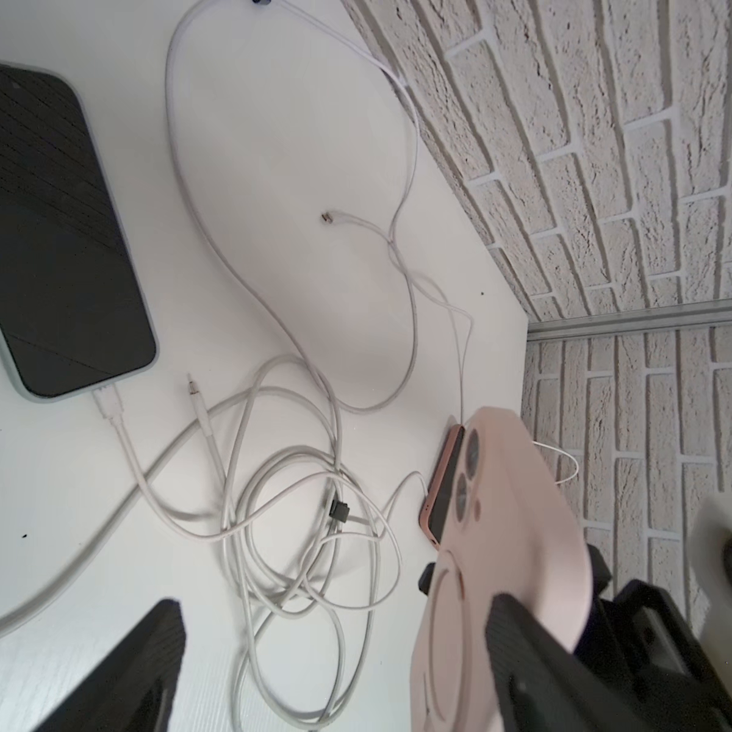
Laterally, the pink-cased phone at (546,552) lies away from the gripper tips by 47mm right.
